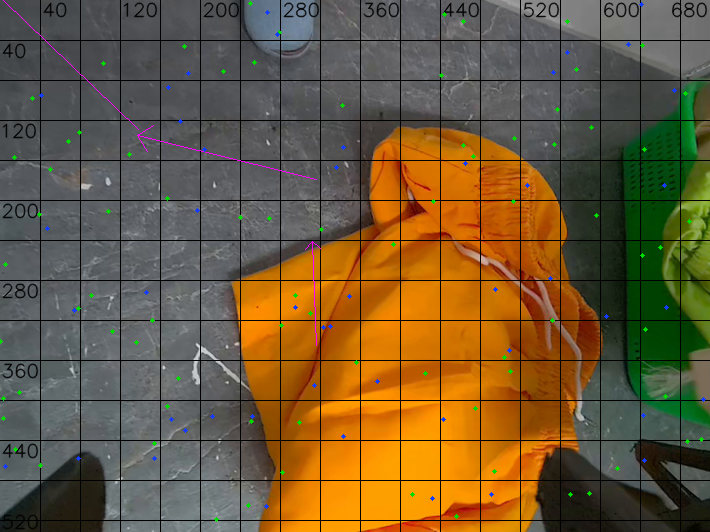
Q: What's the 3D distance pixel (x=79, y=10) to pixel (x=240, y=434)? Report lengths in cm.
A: 30.8 cm
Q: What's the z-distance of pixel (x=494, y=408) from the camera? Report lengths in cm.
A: 32.9 cm
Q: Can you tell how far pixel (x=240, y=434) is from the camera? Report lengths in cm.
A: 31.6 cm
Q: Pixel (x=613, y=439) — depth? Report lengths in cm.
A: 49.4 cm
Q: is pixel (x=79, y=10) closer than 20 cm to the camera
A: No
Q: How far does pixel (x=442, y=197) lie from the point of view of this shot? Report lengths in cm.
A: 38.0 cm
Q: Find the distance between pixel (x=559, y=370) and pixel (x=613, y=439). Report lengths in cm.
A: 16.1 cm
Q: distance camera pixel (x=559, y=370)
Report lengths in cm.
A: 39.4 cm
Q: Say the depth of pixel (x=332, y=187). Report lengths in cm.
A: 38.1 cm
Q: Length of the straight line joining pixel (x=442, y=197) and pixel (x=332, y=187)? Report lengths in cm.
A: 9.3 cm
